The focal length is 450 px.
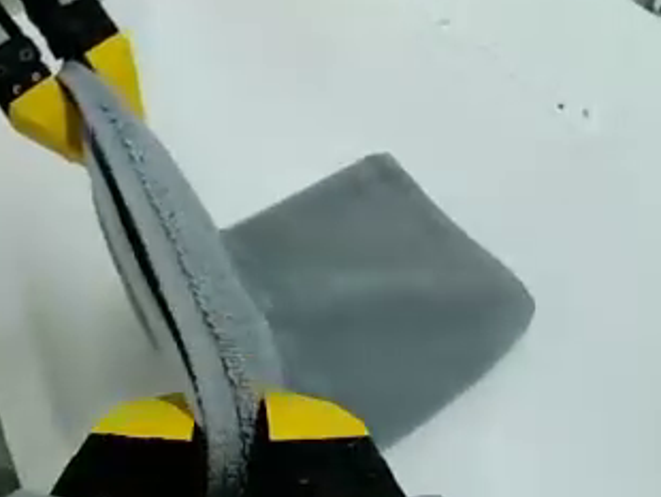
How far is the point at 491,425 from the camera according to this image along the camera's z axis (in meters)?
0.26

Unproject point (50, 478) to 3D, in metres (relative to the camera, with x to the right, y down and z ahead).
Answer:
(-0.161, 0.152, 0.215)

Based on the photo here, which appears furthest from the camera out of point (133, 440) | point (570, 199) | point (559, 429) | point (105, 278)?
point (570, 199)

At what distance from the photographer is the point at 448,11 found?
0.57 metres

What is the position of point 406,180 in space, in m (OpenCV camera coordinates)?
(0.065, -0.055, 0.374)

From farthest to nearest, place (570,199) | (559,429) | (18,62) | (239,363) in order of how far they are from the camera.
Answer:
(570,199), (559,429), (18,62), (239,363)

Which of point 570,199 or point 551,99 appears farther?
point 551,99

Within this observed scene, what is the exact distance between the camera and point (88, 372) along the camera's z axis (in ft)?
0.85

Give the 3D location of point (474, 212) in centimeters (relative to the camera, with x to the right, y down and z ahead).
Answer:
(12.0, -2.7, 36.1)

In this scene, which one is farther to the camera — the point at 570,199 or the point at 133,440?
the point at 570,199

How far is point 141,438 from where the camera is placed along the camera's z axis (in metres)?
0.08

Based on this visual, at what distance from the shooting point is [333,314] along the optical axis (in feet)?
0.99

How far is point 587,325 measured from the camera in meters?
0.31

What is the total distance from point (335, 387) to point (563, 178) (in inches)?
11.42

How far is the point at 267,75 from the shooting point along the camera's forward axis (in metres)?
0.45

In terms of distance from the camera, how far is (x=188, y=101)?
423mm

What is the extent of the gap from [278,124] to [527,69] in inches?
13.04

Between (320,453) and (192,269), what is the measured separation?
59 mm

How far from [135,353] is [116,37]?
0.657ft

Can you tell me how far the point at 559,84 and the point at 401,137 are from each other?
0.840 ft

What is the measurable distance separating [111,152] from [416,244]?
0.835ft

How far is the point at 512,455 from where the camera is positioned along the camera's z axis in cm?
25.3

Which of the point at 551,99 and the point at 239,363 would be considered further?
the point at 551,99
